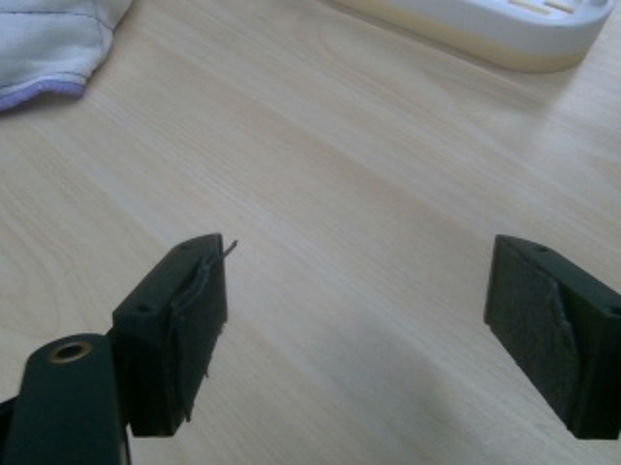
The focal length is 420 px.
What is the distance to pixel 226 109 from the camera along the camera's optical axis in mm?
199

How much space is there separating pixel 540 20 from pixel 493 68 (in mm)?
28

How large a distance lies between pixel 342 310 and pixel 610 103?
0.163 metres

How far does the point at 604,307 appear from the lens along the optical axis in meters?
0.068

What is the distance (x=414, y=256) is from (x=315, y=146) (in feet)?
0.218

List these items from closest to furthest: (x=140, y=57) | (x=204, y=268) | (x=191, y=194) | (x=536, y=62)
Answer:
1. (x=204, y=268)
2. (x=191, y=194)
3. (x=536, y=62)
4. (x=140, y=57)

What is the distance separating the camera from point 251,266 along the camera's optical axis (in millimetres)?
154

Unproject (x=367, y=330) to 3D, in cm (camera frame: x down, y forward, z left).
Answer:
(3.3, 14.0, -1.9)

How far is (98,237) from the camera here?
163mm

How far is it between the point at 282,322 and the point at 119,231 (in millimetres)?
75

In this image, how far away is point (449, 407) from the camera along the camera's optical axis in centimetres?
12.6

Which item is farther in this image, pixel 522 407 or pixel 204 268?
pixel 522 407

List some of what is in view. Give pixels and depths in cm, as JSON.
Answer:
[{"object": "white cloth", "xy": [2, 49], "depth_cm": 20.1}, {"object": "white tray", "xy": [499, 30], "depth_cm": 19.8}]

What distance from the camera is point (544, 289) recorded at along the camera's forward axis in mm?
80

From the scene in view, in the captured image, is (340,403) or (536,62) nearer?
(340,403)

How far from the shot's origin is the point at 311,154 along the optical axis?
0.182 meters

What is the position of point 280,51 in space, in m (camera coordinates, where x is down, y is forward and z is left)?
(-0.096, 0.222, 0.016)

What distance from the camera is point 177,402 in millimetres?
70
